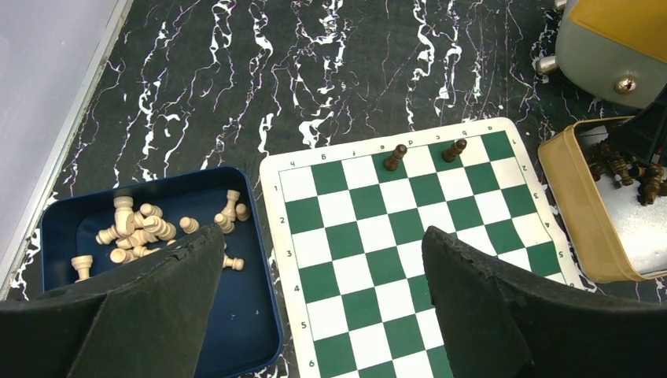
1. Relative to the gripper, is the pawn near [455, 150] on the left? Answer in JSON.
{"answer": false}
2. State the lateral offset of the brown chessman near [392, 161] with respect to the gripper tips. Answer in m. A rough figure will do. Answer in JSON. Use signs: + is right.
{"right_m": 0.08}
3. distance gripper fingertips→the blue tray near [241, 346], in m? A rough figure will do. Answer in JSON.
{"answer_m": 0.24}
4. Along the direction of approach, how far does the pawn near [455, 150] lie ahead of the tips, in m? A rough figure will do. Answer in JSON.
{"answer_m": 0.20}
